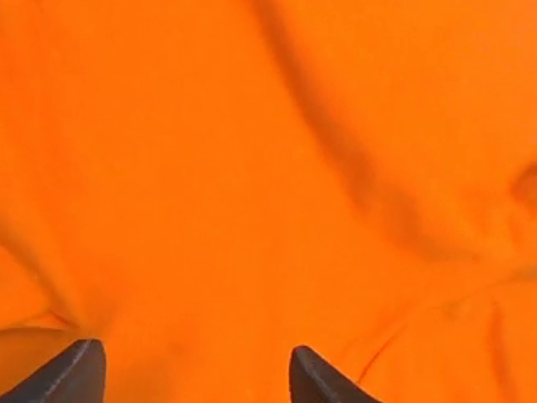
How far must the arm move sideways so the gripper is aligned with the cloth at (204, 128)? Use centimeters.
right 0.3

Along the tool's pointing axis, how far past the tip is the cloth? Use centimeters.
7.9

